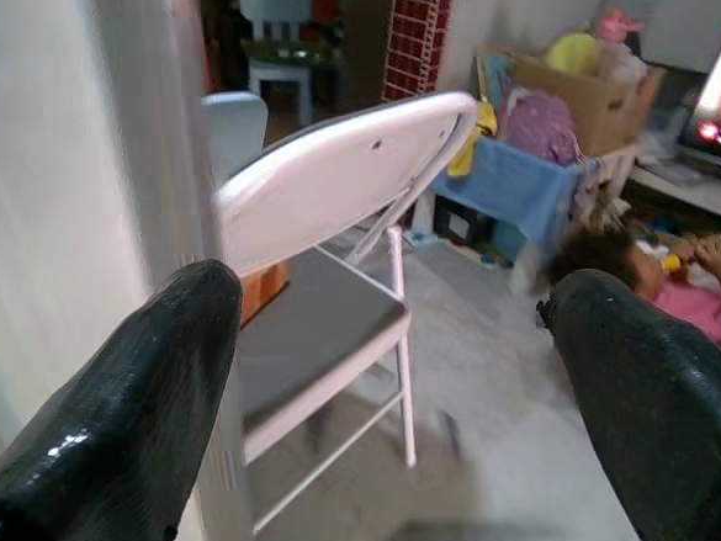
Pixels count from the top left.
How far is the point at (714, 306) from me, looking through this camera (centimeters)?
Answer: 103.7 cm.
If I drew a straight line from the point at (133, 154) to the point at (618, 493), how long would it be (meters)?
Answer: 0.239 m.
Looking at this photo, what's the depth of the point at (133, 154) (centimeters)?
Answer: 24.1 cm.
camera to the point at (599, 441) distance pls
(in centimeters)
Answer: 8.5 cm.
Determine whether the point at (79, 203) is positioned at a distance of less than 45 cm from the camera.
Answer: Yes.
